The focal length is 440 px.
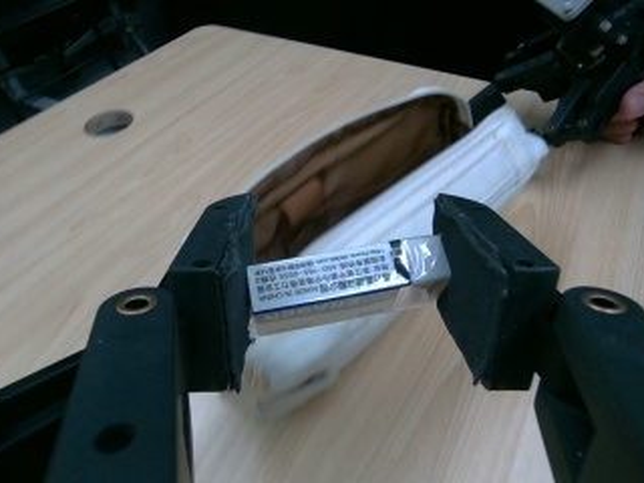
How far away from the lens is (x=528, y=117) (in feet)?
1.405

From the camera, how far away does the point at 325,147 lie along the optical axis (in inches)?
8.79

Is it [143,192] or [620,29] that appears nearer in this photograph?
[620,29]

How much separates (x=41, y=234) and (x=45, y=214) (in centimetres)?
2.5

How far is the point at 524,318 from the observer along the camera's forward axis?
0.075 m

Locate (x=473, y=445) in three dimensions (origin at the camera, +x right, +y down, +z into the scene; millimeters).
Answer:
(77, 104, 221)

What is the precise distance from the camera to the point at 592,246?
0.310 metres

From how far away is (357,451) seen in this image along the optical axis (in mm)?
220

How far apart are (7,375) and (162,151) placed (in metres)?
0.226

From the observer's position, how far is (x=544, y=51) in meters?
0.366

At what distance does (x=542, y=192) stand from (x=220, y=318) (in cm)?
34.2

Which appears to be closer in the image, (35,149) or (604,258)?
(604,258)

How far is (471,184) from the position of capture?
0.682 ft

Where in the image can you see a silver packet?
[343,282]

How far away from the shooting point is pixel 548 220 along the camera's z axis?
1.079 ft

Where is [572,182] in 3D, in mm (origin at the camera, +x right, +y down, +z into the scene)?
(205, -49, 359)

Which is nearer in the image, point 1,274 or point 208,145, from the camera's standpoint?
point 1,274

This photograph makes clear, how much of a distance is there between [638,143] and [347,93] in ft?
0.910
